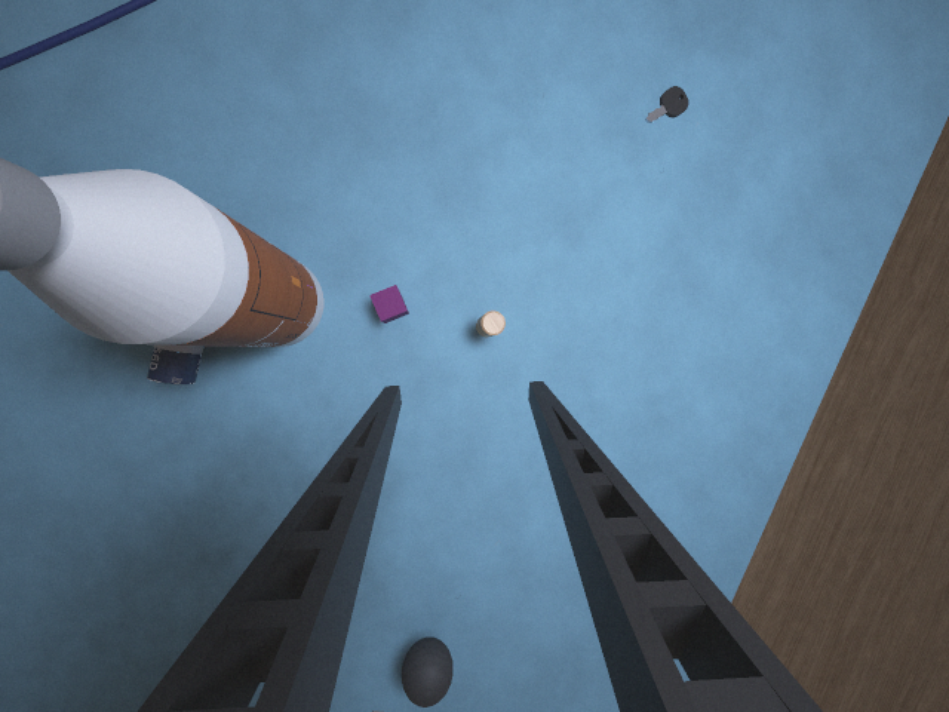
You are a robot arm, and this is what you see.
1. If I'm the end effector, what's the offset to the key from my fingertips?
You'd move 17.8 cm right, 11.4 cm up and 26.6 cm forward.
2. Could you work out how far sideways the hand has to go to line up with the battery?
My estimate is 19.3 cm left.
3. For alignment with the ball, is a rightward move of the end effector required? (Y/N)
N.
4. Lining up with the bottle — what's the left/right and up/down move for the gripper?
Translate 10.8 cm left and 2.7 cm up.
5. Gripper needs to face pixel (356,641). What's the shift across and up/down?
Needs 8.8 cm left and 27.0 cm down to point at pixel (356,641).
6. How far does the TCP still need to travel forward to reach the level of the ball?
3.9 cm or so.
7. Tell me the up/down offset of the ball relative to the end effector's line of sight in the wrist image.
Shift 25.7 cm down to line up.
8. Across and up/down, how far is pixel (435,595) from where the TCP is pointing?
About 2.6 cm left and 24.5 cm down.
